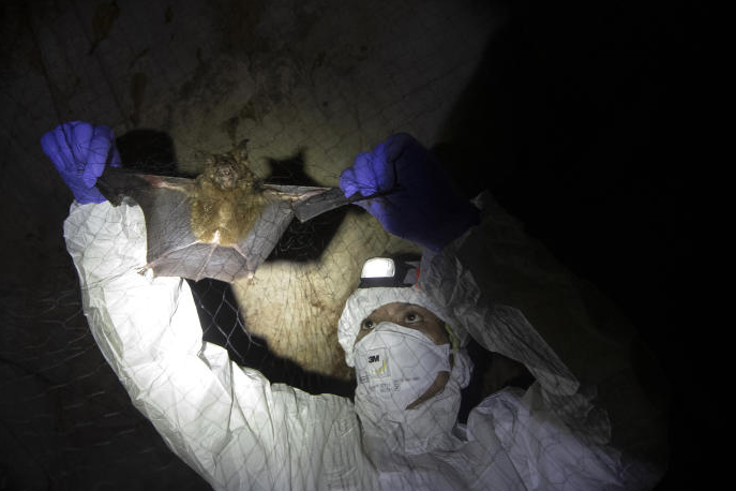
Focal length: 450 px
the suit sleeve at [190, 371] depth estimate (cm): 57.5
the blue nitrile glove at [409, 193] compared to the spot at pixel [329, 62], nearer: blue nitrile glove at [409, 193]
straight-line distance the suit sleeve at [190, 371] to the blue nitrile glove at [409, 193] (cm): 36.0
